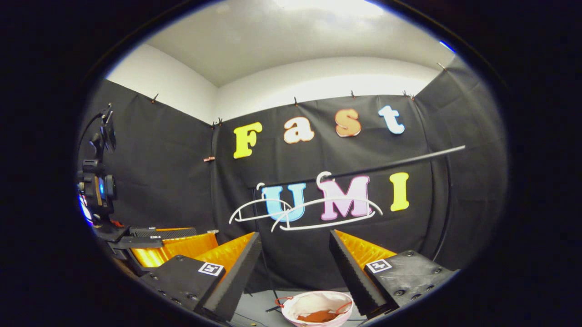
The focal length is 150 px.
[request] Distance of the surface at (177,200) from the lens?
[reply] 82 centimetres
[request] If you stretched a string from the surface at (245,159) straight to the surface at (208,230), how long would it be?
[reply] 75 centimetres
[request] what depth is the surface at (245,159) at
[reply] 110 centimetres
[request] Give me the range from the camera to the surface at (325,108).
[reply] 105 centimetres
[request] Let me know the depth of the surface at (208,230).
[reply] 94 centimetres
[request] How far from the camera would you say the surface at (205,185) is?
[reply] 104 centimetres
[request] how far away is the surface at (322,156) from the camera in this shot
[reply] 98 centimetres
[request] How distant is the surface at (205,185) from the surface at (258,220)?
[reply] 55 centimetres
